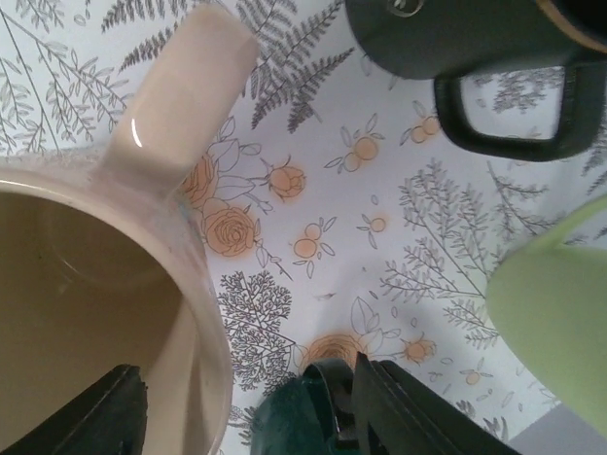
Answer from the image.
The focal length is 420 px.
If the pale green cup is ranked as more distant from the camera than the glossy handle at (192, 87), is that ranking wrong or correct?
correct
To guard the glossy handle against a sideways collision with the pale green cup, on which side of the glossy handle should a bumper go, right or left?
right
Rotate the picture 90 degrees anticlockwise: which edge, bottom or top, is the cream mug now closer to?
bottom
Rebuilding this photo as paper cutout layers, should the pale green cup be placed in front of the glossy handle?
no
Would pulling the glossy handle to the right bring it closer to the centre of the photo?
yes
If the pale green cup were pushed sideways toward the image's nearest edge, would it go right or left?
right
